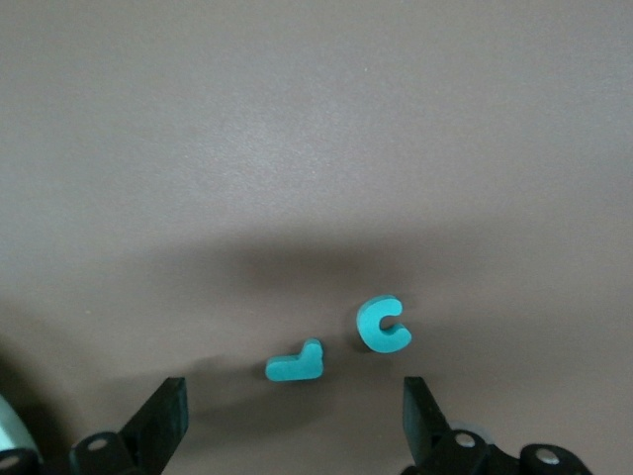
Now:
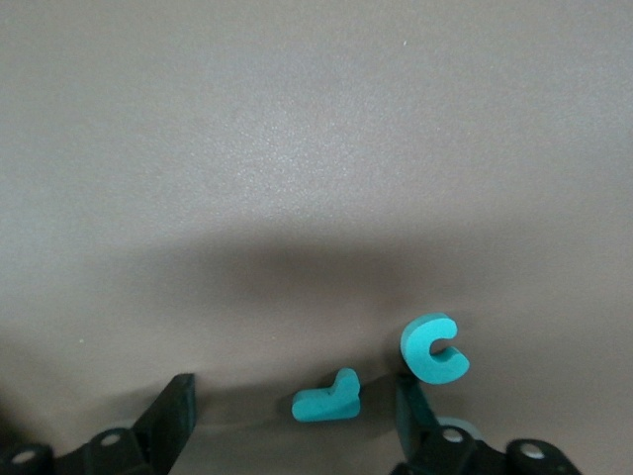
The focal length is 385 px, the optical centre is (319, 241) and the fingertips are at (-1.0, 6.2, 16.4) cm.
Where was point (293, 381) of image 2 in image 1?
[267, 348]
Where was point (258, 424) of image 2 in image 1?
[237, 384]
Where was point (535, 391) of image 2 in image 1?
[467, 360]
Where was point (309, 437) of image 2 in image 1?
[280, 391]
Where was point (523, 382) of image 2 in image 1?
[457, 353]
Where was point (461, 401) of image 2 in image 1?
[403, 366]
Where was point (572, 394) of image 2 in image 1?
[499, 363]
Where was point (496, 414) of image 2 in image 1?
[433, 378]
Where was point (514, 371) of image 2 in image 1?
[449, 344]
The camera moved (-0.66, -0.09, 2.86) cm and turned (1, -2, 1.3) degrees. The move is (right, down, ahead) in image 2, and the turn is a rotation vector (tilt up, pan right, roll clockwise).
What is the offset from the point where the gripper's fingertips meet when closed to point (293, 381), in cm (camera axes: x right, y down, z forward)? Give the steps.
Same point in image 1: (267, 348)
Lens distortion: small
With the camera's turn undone = (267, 348) rotated by (-1, 2, -1.3) degrees = (283, 356)
Disparity in y = 356 - 381 = -25 px
Pixels from centre = 356 - 241 = 115 px
Depth = (focal length · move down - pixels from centre · move ahead) / disparity = (385 · (-0.09) - 115 · 2.86) / (-25) = (-34.65 - 328.9) / (-25) = -363.55 / (-25) = 14.5 cm
Right of the camera = (x - centre x) · depth / focal length = (293 - 319) · 14.5 / 385 = -1.0 cm
Down from the camera = (y - centre y) · depth / focal length = (381 - 241) · 14.5 / 385 = 5.3 cm
Offset = (right, down, depth) - fingertips = (-1.0, 5.3, 14.5) - (-1.0, 6.2, 16.4) = (0.0, -0.9, -1.9) cm
Between the fingers? maybe
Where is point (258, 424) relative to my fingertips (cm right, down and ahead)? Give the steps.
Same point in image 1: (237, 384)
Lens distortion: small
With the camera's turn undone = (237, 384) rotated by (-1, 2, -1.3) degrees = (254, 392)
Disparity in y = 392 - 424 = -32 px
Pixels from centre = 392 - 241 = 151 px
Depth = (focal length · move down - pixels from centre · move ahead) / disparity = (385 · (-0.09) - 151 · 2.86) / (-32) = (-34.65 - 431.86) / (-32) = -466.51 / (-32) = 14.6 cm
Right of the camera = (x - centre x) · depth / focal length = (258 - 319) · 14.6 / 385 = -2.3 cm
Down from the camera = (y - centre y) · depth / focal length = (424 - 241) · 14.6 / 385 = 6.9 cm
Offset = (right, down, depth) - fingertips = (-2.3, 6.9, 14.6) - (-1.0, 6.2, 16.4) = (-1.3, 0.7, -1.8) cm
Between the fingers? yes
